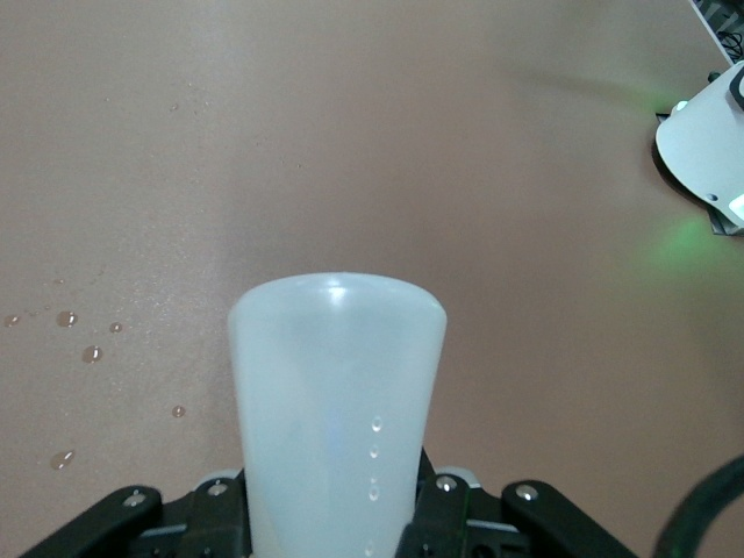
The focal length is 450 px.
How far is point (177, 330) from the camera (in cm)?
31.0
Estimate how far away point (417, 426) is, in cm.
12.3
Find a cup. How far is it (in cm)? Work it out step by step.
Location: (337, 351)
Endpoints: (240, 415), (426, 415)
Span in the image = 426 - 240 = 186 px
Actual span: about 5.2 cm
Distance = focal length * actual span / span in the image = 450 * 5.2 / 186 = 12.6 cm
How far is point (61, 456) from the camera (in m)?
0.261
